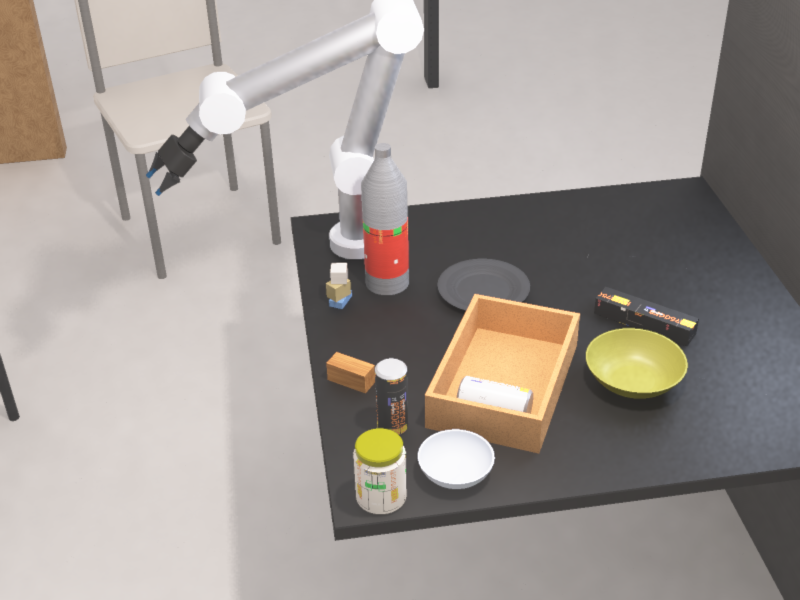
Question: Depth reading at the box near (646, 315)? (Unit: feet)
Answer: 6.8 feet or so.

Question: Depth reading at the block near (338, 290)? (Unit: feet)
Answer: 7.0 feet or so.

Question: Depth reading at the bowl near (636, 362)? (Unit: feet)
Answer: 6.6 feet or so.

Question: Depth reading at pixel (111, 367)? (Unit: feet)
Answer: 9.9 feet or so.

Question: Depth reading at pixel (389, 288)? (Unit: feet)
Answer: 7.2 feet or so.

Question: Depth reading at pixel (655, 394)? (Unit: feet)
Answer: 6.2 feet or so.

